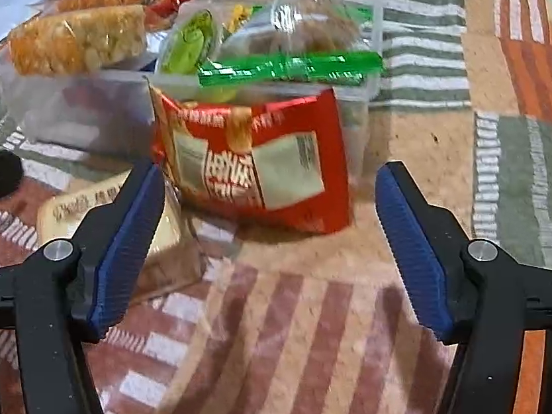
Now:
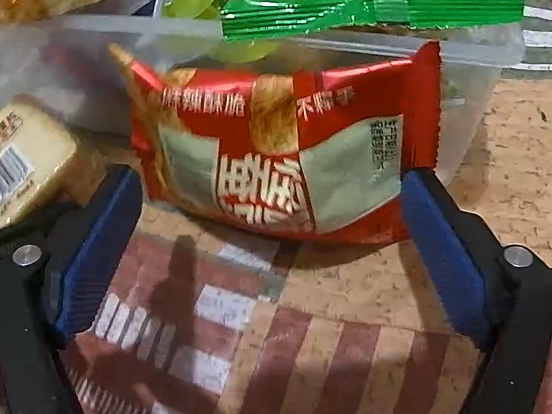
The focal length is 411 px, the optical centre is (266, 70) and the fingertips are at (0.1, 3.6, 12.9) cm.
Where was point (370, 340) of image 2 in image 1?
[297, 285]
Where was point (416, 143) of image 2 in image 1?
[328, 152]
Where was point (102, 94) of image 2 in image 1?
[115, 124]
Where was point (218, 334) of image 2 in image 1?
[196, 283]
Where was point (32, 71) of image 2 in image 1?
[58, 108]
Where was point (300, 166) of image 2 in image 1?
[252, 159]
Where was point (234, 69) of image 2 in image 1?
[217, 102]
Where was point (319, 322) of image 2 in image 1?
[263, 274]
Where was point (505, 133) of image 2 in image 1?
[403, 152]
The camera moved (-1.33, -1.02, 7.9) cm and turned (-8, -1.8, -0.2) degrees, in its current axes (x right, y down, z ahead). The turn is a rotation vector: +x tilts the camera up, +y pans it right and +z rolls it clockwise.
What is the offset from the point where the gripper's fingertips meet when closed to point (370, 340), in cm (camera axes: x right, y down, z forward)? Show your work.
In image 1: (297, 285)
Lens distortion: too large to triangulate
Estimated depth ~ 10.9 cm
Right of the camera ~ 3.4 cm
Down from the camera ~ 8.8 cm
Offset = (right, down, depth) - fingertips = (3.4, 8.8, 10.9) - (0.1, 3.6, 12.9) = (3.3, 5.2, -2.0) cm
Between the fingers? no
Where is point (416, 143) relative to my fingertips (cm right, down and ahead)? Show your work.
In image 1: (328, 152)
Lens distortion: too large to triangulate
Estimated depth ~ 10.9 cm
Right of the camera ~ 4.2 cm
Down from the camera ~ 2.1 cm
Offset = (right, down, depth) - fingertips = (4.2, 2.1, 10.9) - (0.1, 3.6, 12.9) = (4.1, -1.5, -2.0) cm
Between the fingers? no
